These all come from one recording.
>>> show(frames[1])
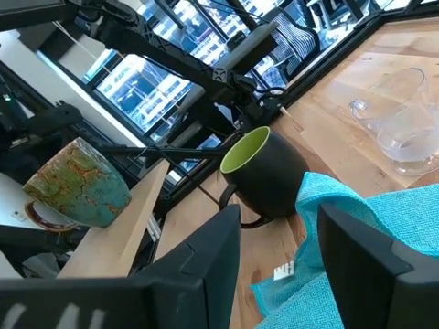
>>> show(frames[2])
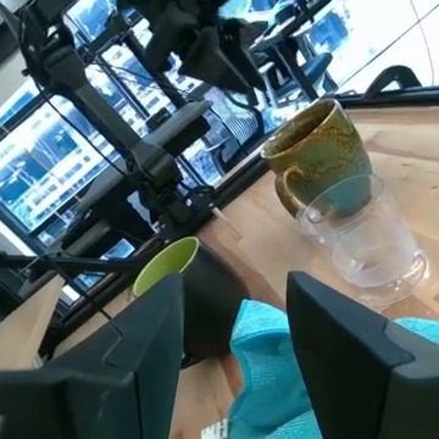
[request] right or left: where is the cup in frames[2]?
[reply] right
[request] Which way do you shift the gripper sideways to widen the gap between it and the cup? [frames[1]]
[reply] right
